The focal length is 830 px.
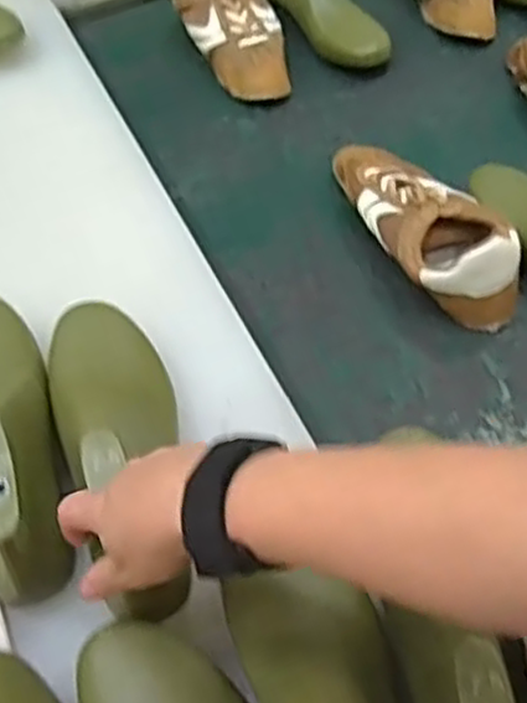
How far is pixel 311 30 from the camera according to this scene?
0.963 meters

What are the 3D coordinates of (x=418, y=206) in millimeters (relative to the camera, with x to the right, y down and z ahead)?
(131, -123, 695)

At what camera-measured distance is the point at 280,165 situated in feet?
2.770

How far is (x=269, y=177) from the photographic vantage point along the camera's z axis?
834 mm

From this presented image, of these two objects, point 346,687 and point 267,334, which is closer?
point 346,687

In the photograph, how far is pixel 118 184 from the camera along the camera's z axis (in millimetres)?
783

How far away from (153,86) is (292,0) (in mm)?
200

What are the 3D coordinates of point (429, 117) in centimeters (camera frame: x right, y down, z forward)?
(18.0, -25.3, 88.9)

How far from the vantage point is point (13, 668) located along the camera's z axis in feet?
1.481

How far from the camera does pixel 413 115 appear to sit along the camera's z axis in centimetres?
89.0

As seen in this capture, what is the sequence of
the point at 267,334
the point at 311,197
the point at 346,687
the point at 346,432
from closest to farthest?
the point at 346,687 → the point at 346,432 → the point at 267,334 → the point at 311,197

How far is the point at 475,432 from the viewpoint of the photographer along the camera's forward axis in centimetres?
62.7

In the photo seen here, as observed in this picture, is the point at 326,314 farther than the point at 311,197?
No

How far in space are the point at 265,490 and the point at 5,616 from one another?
0.259 m

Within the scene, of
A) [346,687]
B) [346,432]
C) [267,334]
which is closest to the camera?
[346,687]

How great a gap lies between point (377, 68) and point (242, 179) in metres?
0.236

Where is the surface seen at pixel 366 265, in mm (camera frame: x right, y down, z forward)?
(93, -77, 742)

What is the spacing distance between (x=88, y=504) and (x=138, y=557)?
6.2cm

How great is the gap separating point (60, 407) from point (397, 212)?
0.330 metres

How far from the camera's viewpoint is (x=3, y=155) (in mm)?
814

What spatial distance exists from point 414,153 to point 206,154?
21.6 centimetres

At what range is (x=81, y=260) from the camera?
73.1cm
